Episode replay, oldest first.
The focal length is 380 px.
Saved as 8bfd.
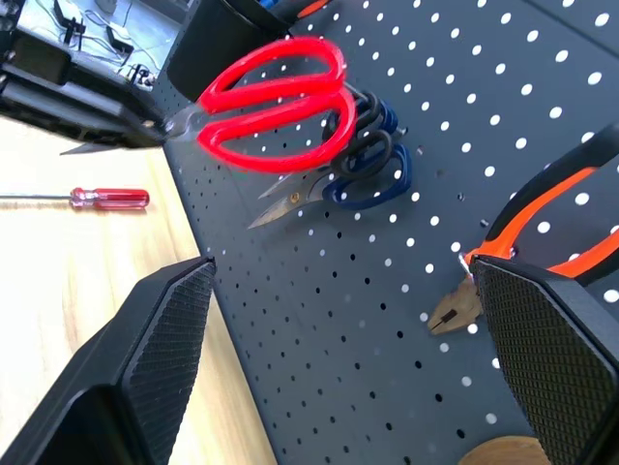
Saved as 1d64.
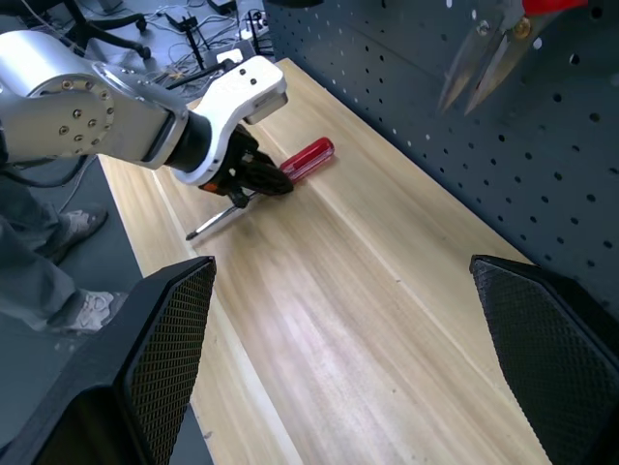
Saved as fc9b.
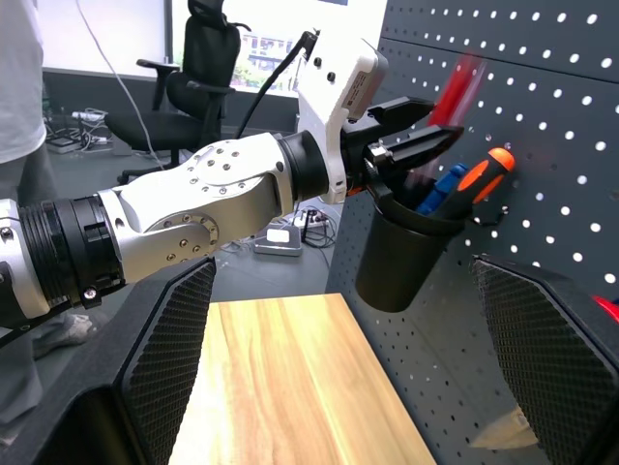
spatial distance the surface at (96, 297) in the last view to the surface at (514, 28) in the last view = 0.355 metres.
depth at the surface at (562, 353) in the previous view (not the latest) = 0.068 metres.
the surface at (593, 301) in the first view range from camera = 0.071 metres.
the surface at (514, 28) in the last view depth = 0.295 metres.
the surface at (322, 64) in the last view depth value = 0.223 metres.
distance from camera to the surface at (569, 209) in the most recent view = 0.259 metres.
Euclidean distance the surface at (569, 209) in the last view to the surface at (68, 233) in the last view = 0.316 metres.
